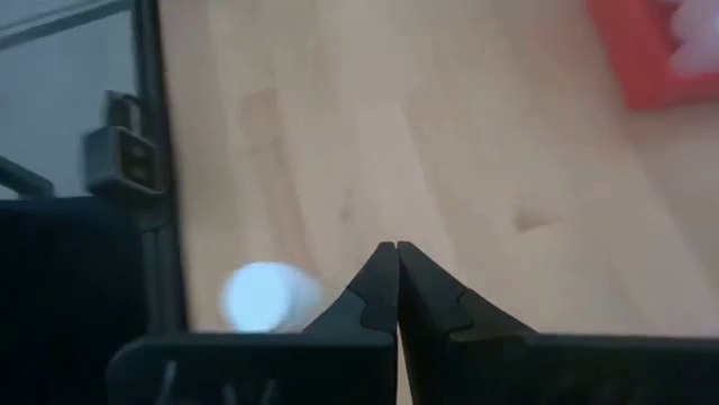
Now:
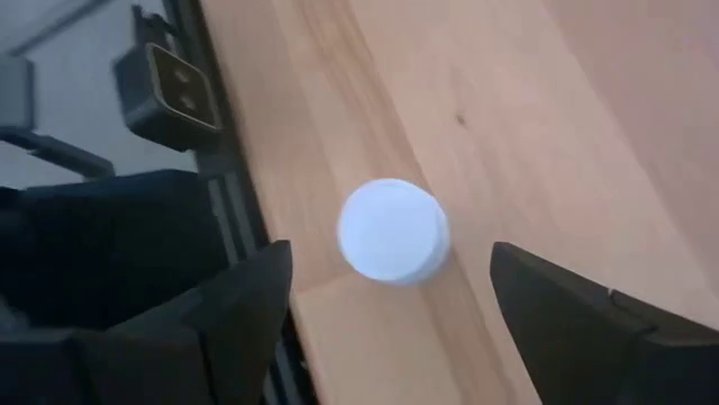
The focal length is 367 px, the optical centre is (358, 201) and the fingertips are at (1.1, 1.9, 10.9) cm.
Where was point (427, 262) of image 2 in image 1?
[283, 317]
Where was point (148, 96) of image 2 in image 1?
[108, 167]
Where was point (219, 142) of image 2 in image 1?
[159, 203]
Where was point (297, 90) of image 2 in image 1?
[230, 171]
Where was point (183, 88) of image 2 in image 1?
[138, 161]
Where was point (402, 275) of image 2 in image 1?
[261, 329]
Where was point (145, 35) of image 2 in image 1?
[114, 118]
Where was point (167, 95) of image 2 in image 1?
[123, 167]
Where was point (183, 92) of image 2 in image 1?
[137, 164]
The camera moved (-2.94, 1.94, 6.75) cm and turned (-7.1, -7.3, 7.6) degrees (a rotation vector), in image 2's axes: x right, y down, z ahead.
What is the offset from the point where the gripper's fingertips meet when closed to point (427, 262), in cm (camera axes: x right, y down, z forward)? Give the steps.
In image 1: (283, 317)
Lens distortion: small
With the camera's turn undone = (283, 317) rotated by (7.1, 7.3, -7.6) degrees = (344, 273)
Shift in x = 344 - 427 = -83 px
Pixels from centre = 344 - 358 = -14 px
Depth = (focal length * move right - pixels from centre * move ahead) / shift = (367 * (-2.94) - (-14) * 6.75) / (-83) = (-1078.98 - (-94.5)) / (-83) = -984.48 / (-83) = 11.9 cm
Right of the camera = (x - centre x) * depth / focal length = (427 - 358) * 11.9 / 367 = 2.2 cm
Down from the camera = (y - centre y) * depth / focal length = (262 - 201) * 11.9 / 367 = 2.0 cm
From the fingertips = (right, down, depth) - fingertips = (2.2, 2.0, 11.9) - (1.1, 1.9, 10.9) = (1.1, 0.1, 1.0) cm
Would the fingertips close on that exact spot? maybe
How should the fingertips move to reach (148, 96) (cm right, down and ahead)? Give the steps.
In image 1: (108, 167)
Lens distortion: small
With the camera's turn undone = (108, 167) rotated by (7.1, 7.3, -7.6) degrees = (164, 153)
Shift in y = 153 - 96 = 57 px
Pixels from centre = 153 - 201 = -48 px
Depth = (focal length * move down - pixels from centre * move ahead) / shift = (367 * 1.94 - (-48) * 6.75) / 57 = (711.98 - (-324)) / 57 = 1035.98 / 57 = 18.2 cm
Right of the camera = (x - centre x) * depth / focal length = (148 - 358) * 18.2 / 367 = -10.4 cm
Down from the camera = (y - centre y) * depth / focal length = (96 - 201) * 18.2 / 367 = -5.2 cm
From the fingertips = (right, down, depth) - fingertips = (-10.4, -5.2, 18.2) - (1.1, 1.9, 10.9) = (-11.5, -7.1, 7.3) cm
Would the fingertips close on that exact spot? no
